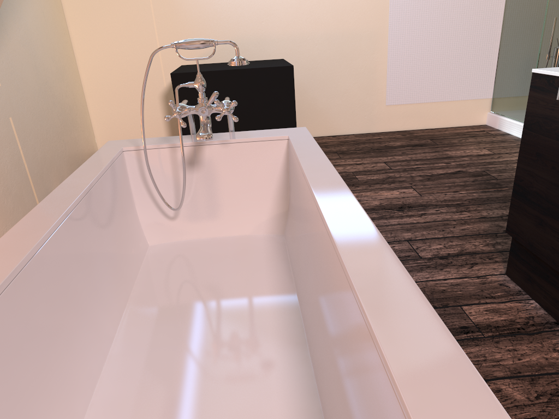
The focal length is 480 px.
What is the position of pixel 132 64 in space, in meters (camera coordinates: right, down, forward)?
(-1.34, -1.50, 4.41)

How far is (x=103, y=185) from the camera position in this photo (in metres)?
1.51

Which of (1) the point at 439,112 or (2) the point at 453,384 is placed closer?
(2) the point at 453,384

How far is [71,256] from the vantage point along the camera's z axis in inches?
46.6

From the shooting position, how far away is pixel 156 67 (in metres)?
4.44

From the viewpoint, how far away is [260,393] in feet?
3.61

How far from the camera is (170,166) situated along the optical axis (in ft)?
6.07

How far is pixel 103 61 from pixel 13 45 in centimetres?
126

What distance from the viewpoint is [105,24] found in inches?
168

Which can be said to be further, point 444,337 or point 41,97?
point 41,97

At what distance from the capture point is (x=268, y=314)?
1383 millimetres

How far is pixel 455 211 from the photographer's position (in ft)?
9.17

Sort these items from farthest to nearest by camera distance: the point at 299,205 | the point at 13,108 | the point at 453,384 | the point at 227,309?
the point at 13,108, the point at 299,205, the point at 227,309, the point at 453,384

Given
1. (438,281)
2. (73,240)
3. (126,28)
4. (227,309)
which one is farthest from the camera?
(126,28)

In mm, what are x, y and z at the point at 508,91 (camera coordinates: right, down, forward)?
(2131, -1280, 4500)

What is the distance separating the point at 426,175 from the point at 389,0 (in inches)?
75.6

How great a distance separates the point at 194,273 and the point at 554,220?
1.25 metres

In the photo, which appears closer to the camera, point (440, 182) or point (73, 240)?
point (73, 240)

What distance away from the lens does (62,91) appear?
12.9 ft

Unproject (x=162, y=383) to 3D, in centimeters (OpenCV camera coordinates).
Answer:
(-28, 37, 115)

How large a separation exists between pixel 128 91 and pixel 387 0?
8.24ft

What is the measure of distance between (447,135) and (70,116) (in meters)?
3.39

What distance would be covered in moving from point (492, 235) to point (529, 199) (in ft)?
2.23
